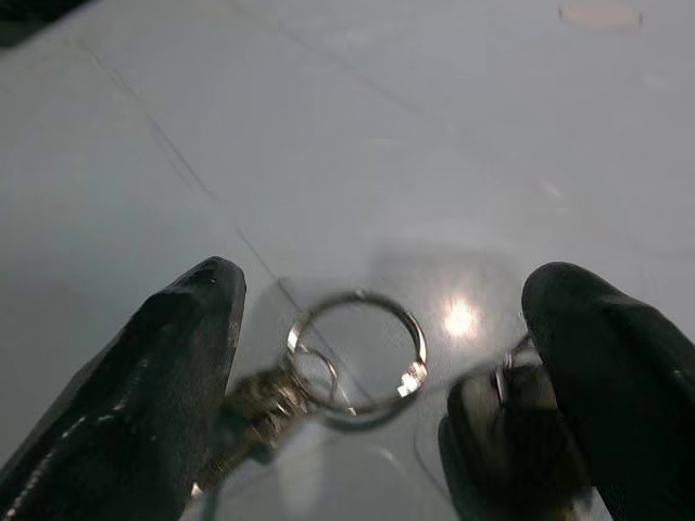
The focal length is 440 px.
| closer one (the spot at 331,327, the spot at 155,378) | spot at 155,378 |
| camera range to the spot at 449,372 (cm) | 12 |
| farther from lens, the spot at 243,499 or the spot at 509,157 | spot at 509,157 |
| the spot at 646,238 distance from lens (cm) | 14 |
